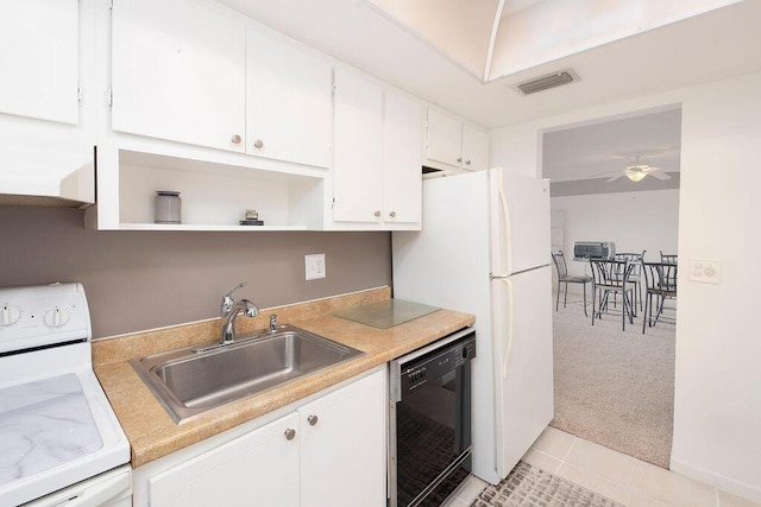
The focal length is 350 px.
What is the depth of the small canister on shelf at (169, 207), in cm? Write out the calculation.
Endpoints: (167, 190), (167, 223)
Real span ≈ 12.5 cm
Span in pixels = 223 − 190 = 33 px
Depth = focal length × real span / span in pixels = 350 × 12.5 / 33 = 132.6 cm
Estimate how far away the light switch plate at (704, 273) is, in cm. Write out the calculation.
Endpoints: (688, 271), (720, 271)
Real span ≈ 16.8 cm
Span in pixels = 720 − 688 = 32 px
Depth = focal length × real span / span in pixels = 350 × 16.8 / 32 = 183.8 cm
